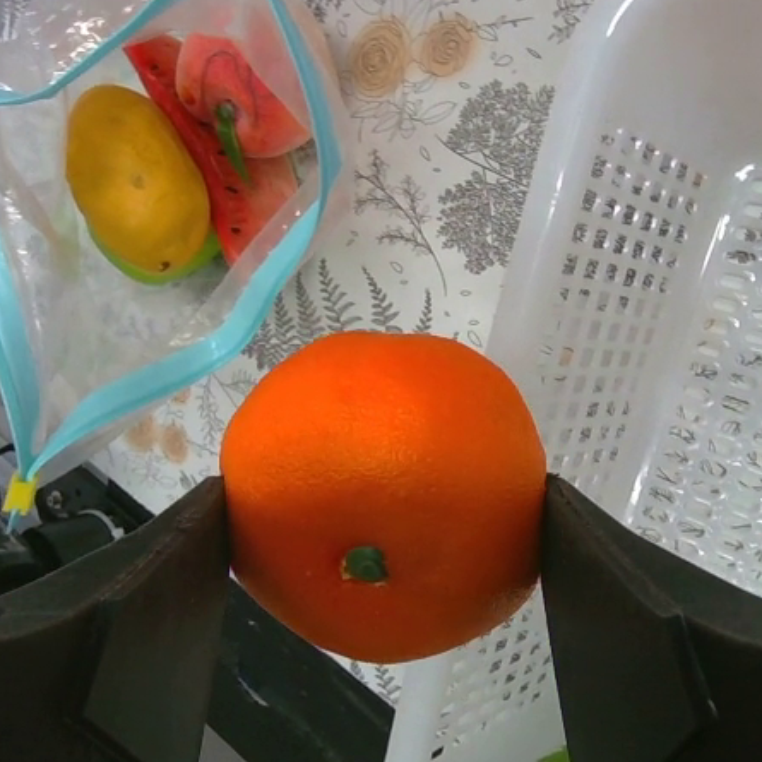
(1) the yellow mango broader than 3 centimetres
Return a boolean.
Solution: True
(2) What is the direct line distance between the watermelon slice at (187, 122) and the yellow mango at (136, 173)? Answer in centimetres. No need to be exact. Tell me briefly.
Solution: I'd say 5 centimetres.
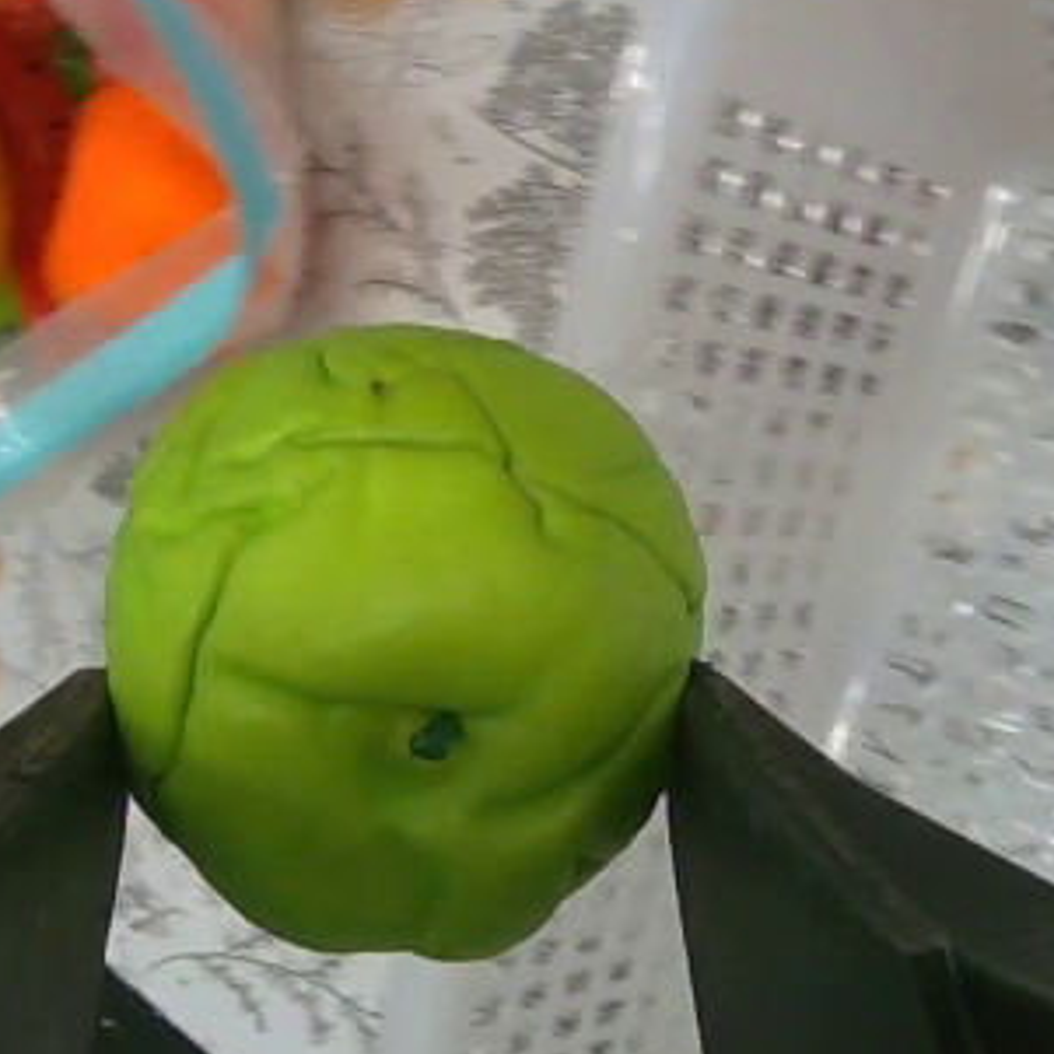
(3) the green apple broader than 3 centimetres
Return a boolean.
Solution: True
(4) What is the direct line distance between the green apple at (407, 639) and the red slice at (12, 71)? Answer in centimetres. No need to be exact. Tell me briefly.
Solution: I'd say 31 centimetres.
